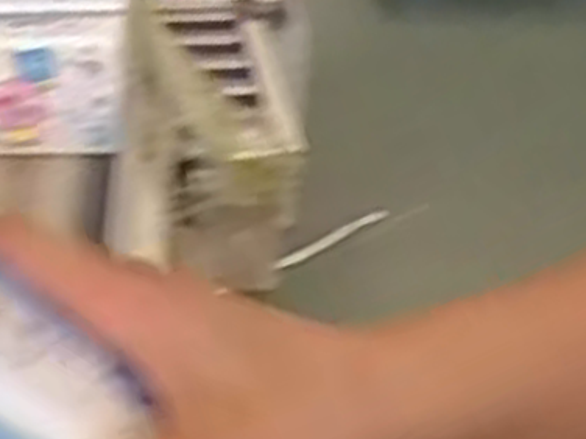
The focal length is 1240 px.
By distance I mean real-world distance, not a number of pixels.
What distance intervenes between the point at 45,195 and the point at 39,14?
0.13 meters

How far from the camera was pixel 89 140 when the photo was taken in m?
0.86

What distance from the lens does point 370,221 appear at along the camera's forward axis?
2.34 m

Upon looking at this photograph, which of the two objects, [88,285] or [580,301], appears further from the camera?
[580,301]

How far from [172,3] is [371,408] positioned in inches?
63.39

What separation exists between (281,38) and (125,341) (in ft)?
5.13

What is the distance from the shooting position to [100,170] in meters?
0.85

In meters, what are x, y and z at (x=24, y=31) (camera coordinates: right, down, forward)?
(-0.184, -0.130, 0.840)

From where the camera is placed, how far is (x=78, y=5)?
883 mm

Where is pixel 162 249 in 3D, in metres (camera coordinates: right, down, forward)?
(-0.083, 0.020, 0.795)

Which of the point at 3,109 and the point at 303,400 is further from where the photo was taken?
the point at 3,109

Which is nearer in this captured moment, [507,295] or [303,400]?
[303,400]

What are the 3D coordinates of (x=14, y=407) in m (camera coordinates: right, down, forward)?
(-0.061, 0.041, 0.267)

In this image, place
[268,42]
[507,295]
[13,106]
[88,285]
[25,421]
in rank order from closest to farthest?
[25,421] → [88,285] → [507,295] → [13,106] → [268,42]

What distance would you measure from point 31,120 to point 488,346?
56.5 centimetres

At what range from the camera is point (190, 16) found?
6.265 feet

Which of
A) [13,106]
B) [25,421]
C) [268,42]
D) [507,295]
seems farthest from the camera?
[268,42]

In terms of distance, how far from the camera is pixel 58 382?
0.28 metres

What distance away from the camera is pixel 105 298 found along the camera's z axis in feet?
1.00

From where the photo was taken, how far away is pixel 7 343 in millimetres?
278

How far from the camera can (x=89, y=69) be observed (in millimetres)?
832

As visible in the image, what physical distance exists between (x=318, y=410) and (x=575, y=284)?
0.10 metres

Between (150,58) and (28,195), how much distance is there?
0.439ft
